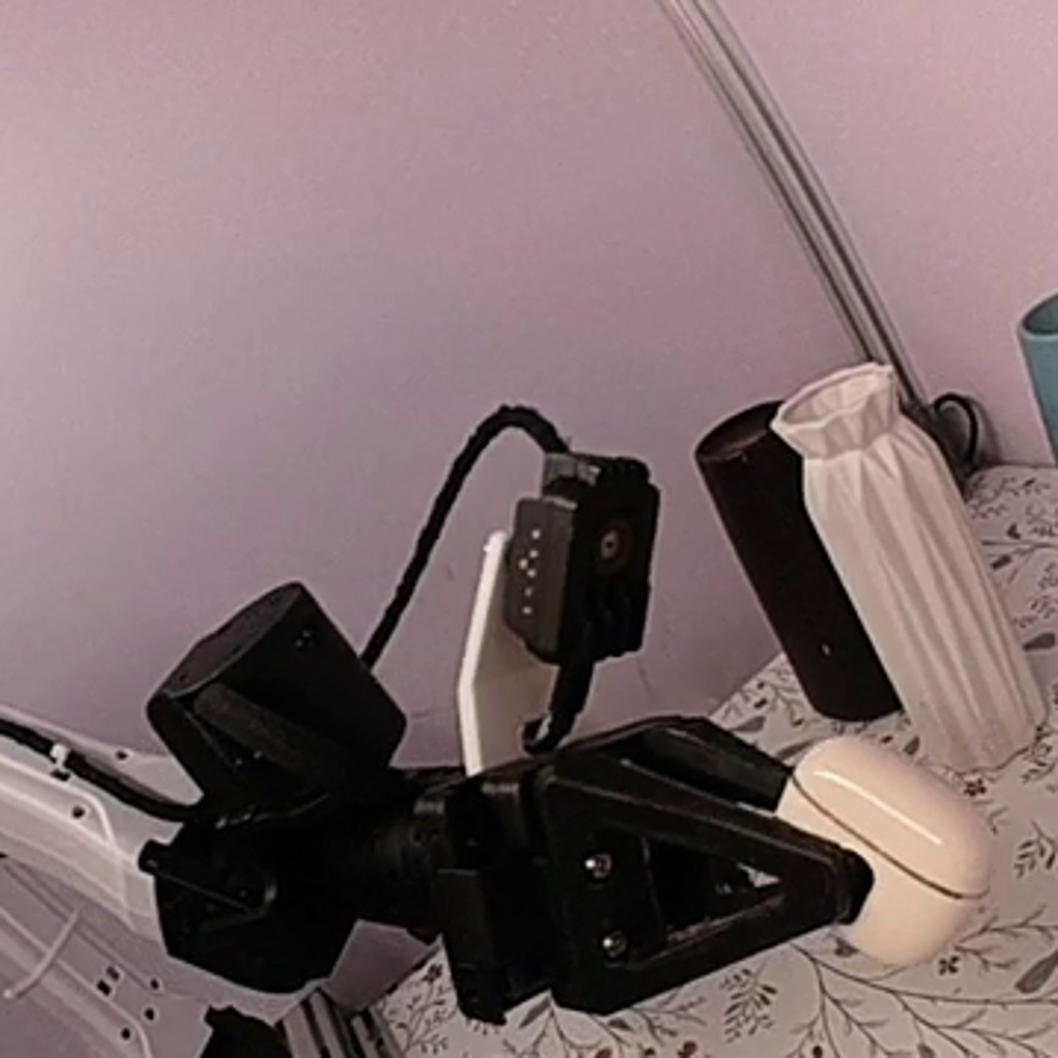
Prompt: Poking the ribbed white vase at pixel x=879, y=490 so it moves away from the image's vertical centre line: left or right side?
(a) right (b) left
Response: (b)

Prompt: Is the left half of the image free of the black vase at pixel x=750, y=467?
(a) no (b) yes
Response: (b)

